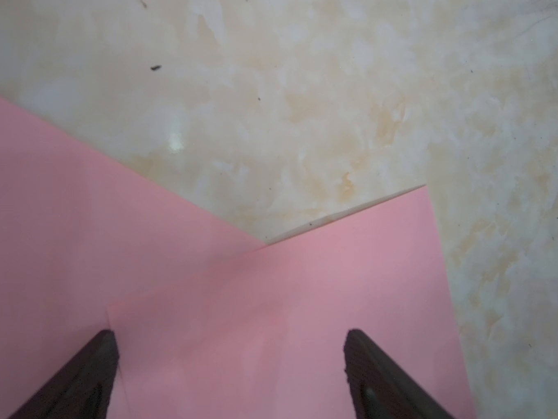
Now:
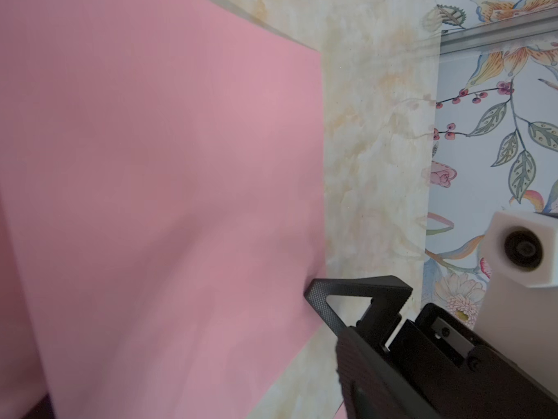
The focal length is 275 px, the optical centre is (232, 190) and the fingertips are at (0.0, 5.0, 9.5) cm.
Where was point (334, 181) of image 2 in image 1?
[472, 316]
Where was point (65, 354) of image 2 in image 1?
out of view
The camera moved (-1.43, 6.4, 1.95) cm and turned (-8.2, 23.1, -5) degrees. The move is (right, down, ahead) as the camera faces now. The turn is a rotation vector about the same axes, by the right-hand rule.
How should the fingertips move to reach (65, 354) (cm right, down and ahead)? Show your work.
In image 1: out of view, so can't triangulate
Depth by eye ~ 8.4 cm
Right of the camera ~ -5.1 cm
Down from the camera ~ 4.7 cm
Offset = (right, down, depth) - fingertips = (-5.1, 4.7, 8.4) - (0.0, 5.0, 9.5) = (-5.1, -0.3, -1.1) cm
Is that point where the fingertips would close? no
